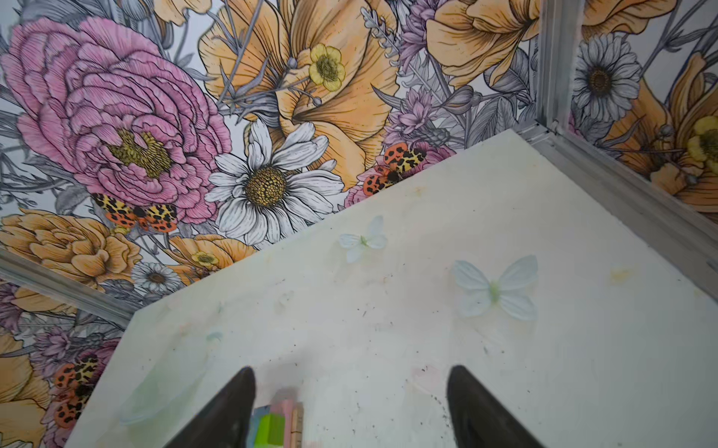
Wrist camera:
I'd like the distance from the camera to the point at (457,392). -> Roughly 8.5 centimetres
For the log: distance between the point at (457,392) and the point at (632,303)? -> Roughly 31.4 centimetres
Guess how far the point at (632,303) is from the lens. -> Roughly 26.3 centimetres
